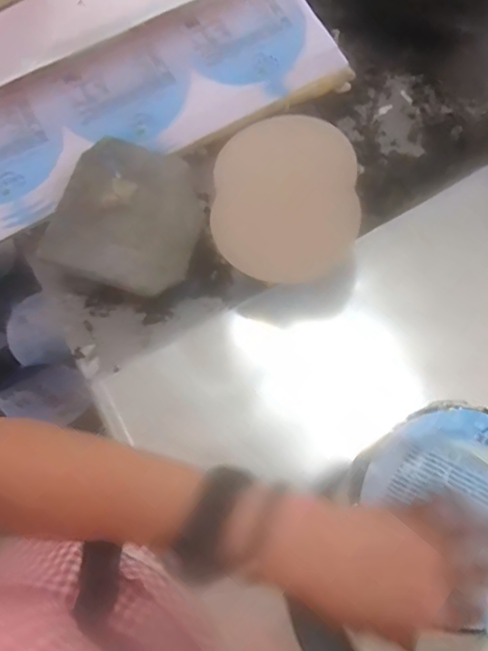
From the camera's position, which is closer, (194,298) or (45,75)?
(194,298)

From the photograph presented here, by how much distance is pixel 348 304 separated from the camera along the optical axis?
1.779 feet

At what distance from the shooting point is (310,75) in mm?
613

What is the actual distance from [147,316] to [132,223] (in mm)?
96

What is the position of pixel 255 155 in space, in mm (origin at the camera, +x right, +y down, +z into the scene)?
(13, -160, 508)

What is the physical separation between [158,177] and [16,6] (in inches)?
15.00

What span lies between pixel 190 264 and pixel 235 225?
0.237ft

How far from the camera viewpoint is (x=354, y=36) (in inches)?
26.35

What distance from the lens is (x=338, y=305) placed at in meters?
0.54

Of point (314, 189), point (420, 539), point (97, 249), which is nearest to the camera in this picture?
point (420, 539)

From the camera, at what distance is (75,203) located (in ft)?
1.88

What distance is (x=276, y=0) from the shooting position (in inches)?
25.46

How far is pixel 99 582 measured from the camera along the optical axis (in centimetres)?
38.1

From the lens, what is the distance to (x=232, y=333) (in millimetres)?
544

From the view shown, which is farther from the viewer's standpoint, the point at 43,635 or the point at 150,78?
the point at 150,78

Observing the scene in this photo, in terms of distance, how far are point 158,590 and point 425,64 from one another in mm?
638

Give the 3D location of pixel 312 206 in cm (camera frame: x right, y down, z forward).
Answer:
(6.7, -11.3, 50.6)

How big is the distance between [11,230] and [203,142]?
226mm

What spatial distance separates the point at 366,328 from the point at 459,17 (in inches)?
15.87

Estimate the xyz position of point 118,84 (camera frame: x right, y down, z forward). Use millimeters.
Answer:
(-141, -278, 634)

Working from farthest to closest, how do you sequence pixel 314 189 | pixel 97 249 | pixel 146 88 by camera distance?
pixel 146 88, pixel 97 249, pixel 314 189

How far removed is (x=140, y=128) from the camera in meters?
0.61

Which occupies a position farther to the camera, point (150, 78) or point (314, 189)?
point (150, 78)
